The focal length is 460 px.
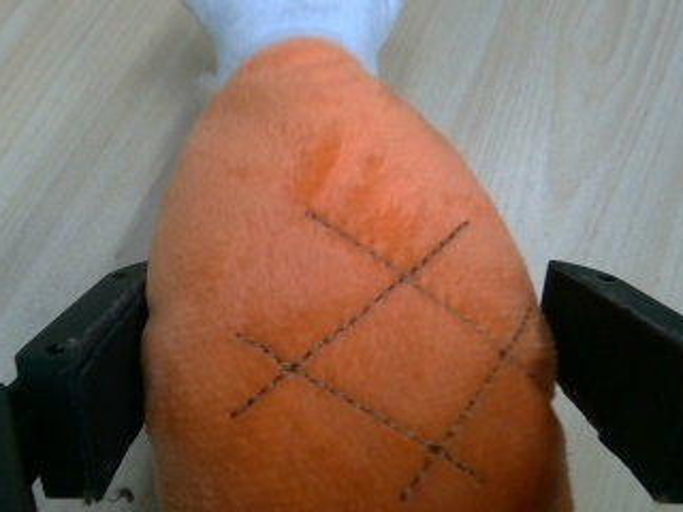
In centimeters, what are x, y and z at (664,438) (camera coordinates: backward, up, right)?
(-6.9, -2.6, 4.6)

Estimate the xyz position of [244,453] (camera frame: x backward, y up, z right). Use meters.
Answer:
(-0.063, -0.027, -0.013)

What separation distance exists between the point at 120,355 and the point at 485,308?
2.22 inches

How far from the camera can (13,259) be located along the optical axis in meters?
0.108

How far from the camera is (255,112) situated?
7.4 centimetres

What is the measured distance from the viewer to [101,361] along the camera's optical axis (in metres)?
0.065

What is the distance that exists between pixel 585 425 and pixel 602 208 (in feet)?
0.207

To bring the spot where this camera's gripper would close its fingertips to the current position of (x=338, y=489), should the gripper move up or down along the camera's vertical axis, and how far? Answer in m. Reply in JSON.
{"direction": "down", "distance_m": 0.024}

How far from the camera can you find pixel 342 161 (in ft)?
0.229

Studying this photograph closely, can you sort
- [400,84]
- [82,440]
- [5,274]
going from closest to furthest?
1. [82,440]
2. [5,274]
3. [400,84]

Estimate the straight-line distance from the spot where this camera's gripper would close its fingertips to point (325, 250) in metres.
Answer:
0.048

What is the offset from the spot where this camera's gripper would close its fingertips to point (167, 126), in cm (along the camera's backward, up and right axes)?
(-0.9, 4.3, -5.0)

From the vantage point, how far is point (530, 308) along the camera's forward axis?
0.247ft

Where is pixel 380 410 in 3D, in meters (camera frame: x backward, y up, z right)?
(-0.064, -0.021, 0.005)

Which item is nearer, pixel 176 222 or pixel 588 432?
pixel 176 222

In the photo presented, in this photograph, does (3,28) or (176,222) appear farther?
(3,28)

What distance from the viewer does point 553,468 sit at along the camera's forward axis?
0.071m

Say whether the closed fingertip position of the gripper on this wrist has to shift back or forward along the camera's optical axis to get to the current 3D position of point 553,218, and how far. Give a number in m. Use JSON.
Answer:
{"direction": "forward", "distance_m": 0.025}

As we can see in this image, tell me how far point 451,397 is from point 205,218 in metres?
0.045

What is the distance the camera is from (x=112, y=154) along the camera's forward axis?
0.119 m

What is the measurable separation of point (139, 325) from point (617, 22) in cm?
17.6

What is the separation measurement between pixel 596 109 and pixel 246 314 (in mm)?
138

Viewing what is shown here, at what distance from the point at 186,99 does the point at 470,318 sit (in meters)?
0.099

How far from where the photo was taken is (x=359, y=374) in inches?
2.54

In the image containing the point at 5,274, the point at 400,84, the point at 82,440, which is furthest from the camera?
the point at 400,84

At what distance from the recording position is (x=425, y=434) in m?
0.064

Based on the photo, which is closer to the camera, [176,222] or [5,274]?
[176,222]
